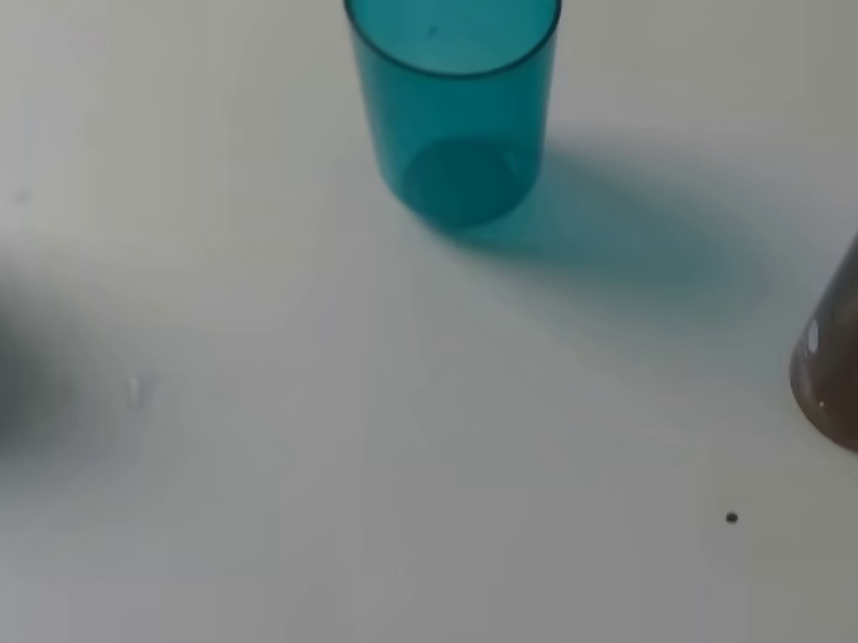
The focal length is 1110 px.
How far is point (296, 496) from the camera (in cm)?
39.5
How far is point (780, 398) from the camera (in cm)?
43.2
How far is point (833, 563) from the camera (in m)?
0.41
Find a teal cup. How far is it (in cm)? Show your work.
Pixel: (456, 101)
Endpoints: (368, 116), (545, 116)
Span in pixels = 545 - 368 = 177 px
True span: about 6.3 cm
Depth = focal length * true span / span in pixels = 1110 * 6.3 / 177 = 39.5 cm
